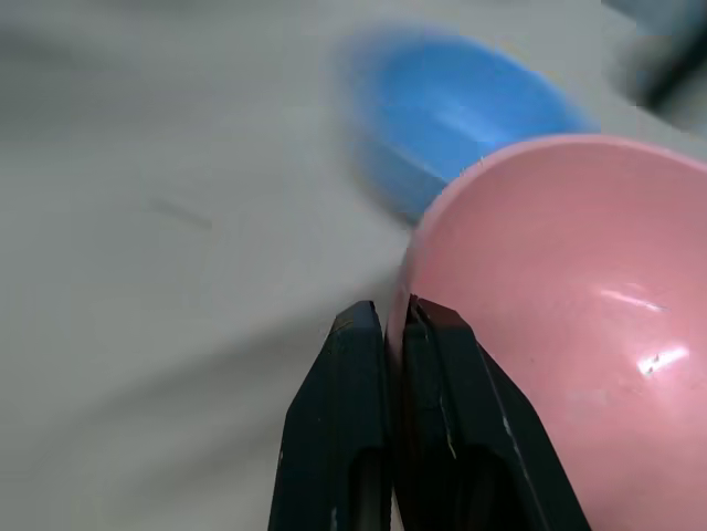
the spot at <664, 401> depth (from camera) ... 14.7 centimetres
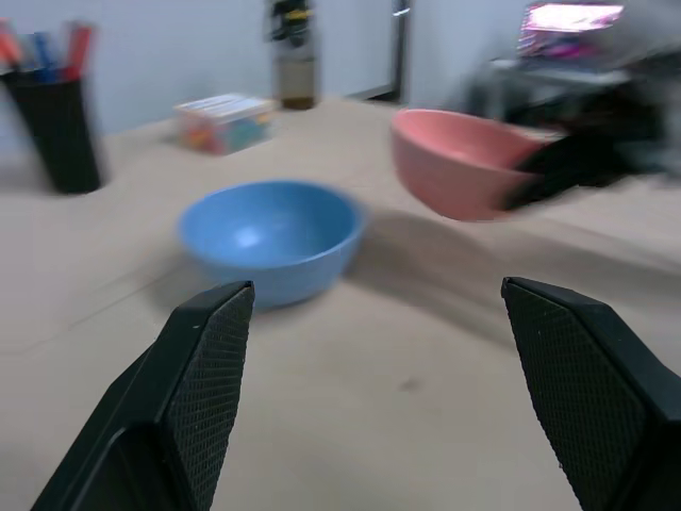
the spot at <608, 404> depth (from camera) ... 6.4 centimetres
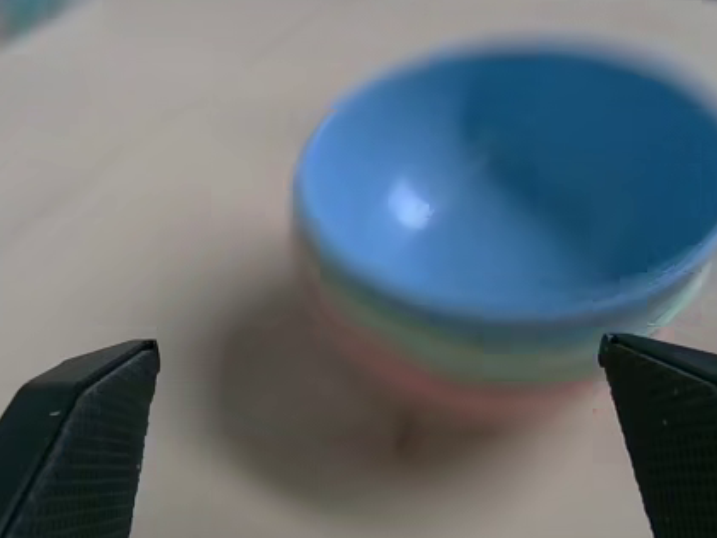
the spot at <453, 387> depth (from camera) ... 20.9 centimetres
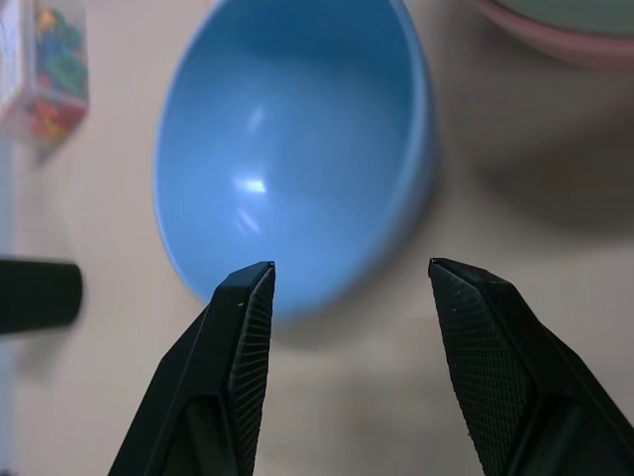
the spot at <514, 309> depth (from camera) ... 7.1 centimetres
